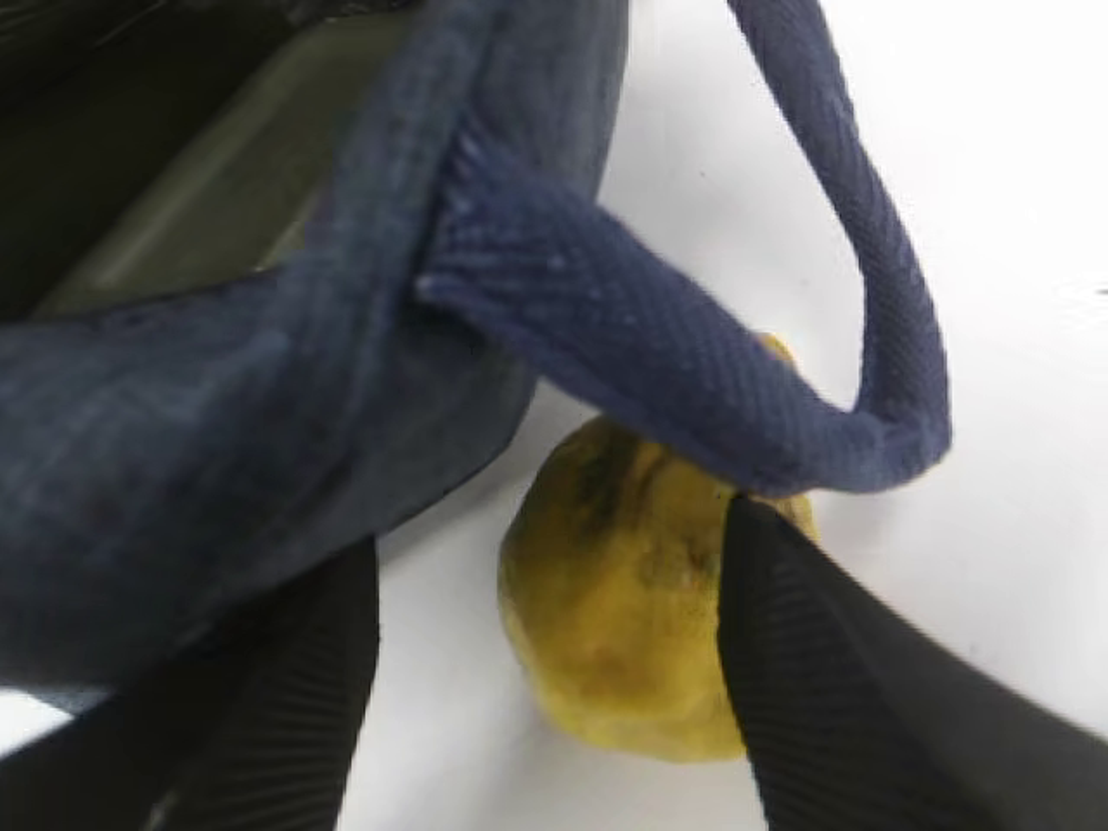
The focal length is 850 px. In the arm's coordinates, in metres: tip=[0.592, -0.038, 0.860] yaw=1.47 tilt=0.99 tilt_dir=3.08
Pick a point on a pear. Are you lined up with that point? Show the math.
Pear: at (632, 598)
Going straight down, the gripper lands at: (559, 643)
Gap right in the picture: about 0.014 m
Gap up in the picture: about 0.005 m
Picture right, in the arm's axes = (cos(yaw), sin(yaw)) = (cos(1.47), sin(1.47)) = (0.101, 0.995)
Picture up, in the arm's axes = (-sin(yaw), cos(yaw)) = (-0.995, 0.101)
Move = gap right * picture right + gap up * picture up = 0.014 * (0.101, 0.995) + 0.005 * (-0.995, 0.101) = (-0.004, 0.014) m
Goal = tip + move = (0.592, -0.038) + (-0.004, 0.014) = (0.588, -0.024) m
Length of the move = sqrt((-0.004)^2 + 0.014^2) = 0.015 m
Lined up (within 0.02 m)? 0.015 < 0.02, so yes
